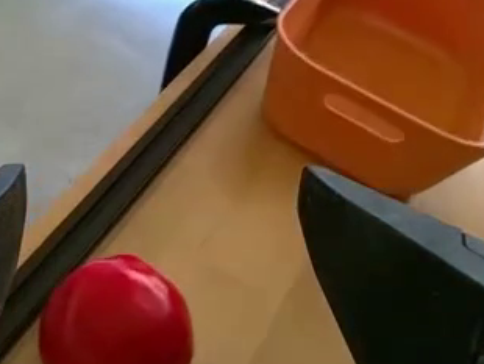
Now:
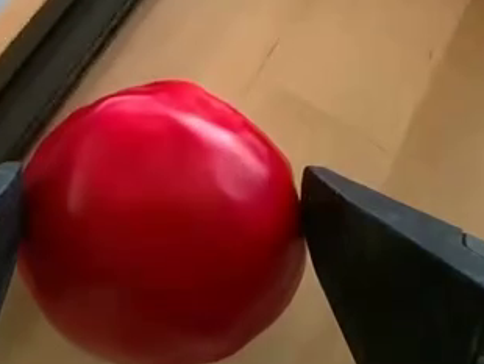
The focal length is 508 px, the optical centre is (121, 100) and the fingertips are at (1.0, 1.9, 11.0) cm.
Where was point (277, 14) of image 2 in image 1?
[208, 221]
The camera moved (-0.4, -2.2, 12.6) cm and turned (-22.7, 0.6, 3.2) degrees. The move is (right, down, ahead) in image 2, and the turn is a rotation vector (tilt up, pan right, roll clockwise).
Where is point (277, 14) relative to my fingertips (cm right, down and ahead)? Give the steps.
Match in image 1: (208, 221)
Lens distortion: small
Corrected for the turn = (208, 221) rotated by (22.7, -0.6, -3.2) degrees = (202, 12)
Shift in x = 202 - 277 = -75 px
Pixels from centre = 202 - 121 = 81 px
Depth = (focal length · move right - pixels from centre · move ahead) / shift = (508 · (-0.4) - 81 · 12.6) / (-75) = (-203.2 - 1020.6) / (-75) = -1223.8 / (-75) = 16.3 cm
Right of the camera = (x - centre x) · depth / focal length = (277 - 121) · 16.3 / 508 = 5.0 cm
Down from the camera = (y - centre y) · depth / focal length = (14 - 100) · 16.3 / 508 = -2.8 cm
From the fingertips = (right, down, depth) - fingertips = (5.0, -2.8, 16.3) - (1.0, 1.9, 11.0) = (4.0, -4.7, 5.3) cm
Is that point where the fingertips would close? no
